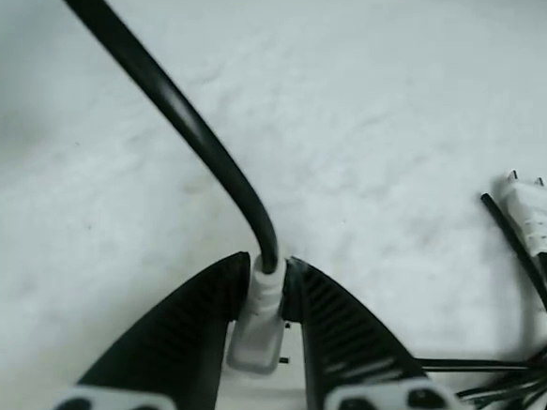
Q1. Could you figure out which of pixel (519, 129) and the white two-prong plug located at (257, 316) is farther away?
A1. Pixel (519, 129)

Q2. Between pixel (110, 341) and pixel (223, 134), what's closest to the camera?
A2. Pixel (110, 341)

Q3. What depth does the camera see pixel (292, 136) at in cm?
A3. 23.2 cm

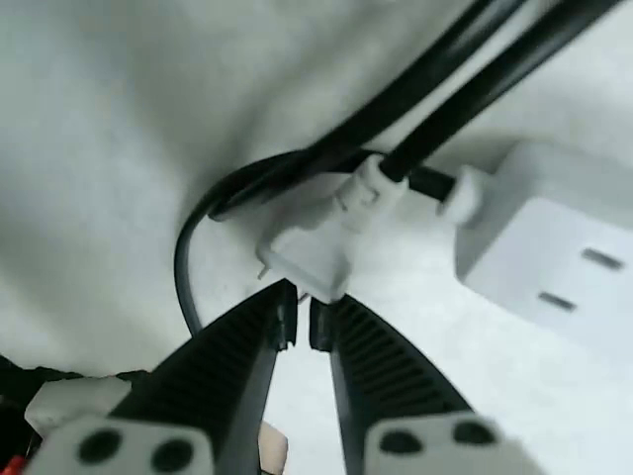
Q4. Could you figure out which of pixel (422, 443) and pixel (382, 150) is farther away?
A4. Pixel (382, 150)

Q5. Between pixel (321, 417) and pixel (153, 200), what's closest to the camera?
A5. Pixel (153, 200)

Q6. What depth does the camera see pixel (598, 276) at in cm?
A6. 7.9 cm

